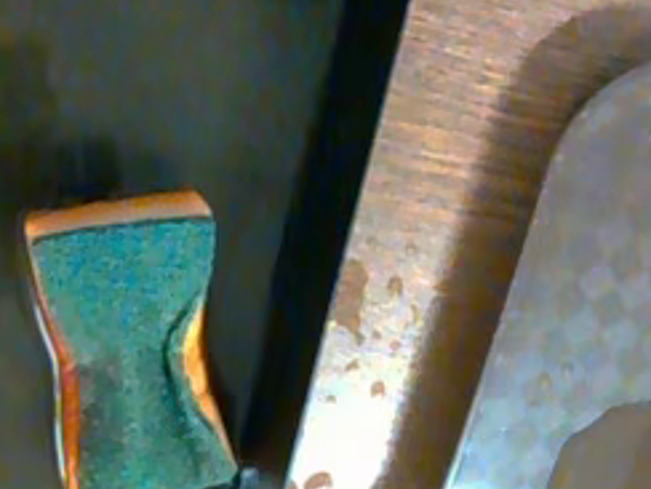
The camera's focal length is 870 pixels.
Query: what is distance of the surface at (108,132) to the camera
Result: 26.7 centimetres.
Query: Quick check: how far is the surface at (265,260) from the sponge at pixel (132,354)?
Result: 6.1 centimetres.
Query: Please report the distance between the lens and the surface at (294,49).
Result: 28.4 centimetres.
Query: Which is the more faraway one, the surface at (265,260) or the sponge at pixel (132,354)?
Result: The surface at (265,260).
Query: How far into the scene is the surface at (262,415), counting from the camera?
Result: 29.5 centimetres.
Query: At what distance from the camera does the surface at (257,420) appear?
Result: 29.6 centimetres.
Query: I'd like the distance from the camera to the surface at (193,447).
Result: 26.6 centimetres.
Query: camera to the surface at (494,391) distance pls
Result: 33.6 centimetres.
